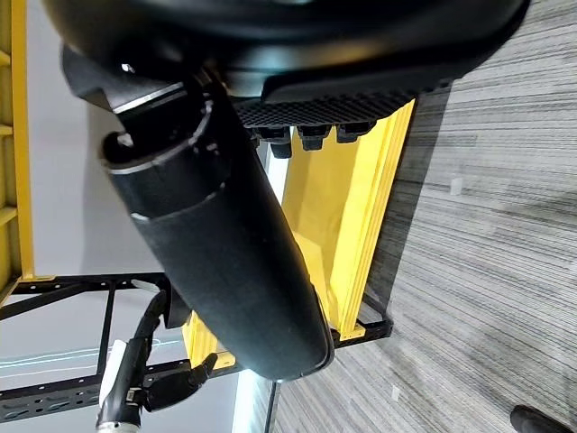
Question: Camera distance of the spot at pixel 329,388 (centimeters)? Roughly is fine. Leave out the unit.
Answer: 106

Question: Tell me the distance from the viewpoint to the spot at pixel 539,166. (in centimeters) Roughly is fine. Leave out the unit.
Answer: 55

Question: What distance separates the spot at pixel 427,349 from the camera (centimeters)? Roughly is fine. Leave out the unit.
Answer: 73

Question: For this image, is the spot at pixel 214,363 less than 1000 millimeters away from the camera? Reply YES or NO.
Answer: YES

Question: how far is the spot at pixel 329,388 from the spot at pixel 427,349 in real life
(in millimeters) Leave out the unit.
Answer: 492

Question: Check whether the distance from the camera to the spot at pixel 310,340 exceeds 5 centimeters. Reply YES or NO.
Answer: YES

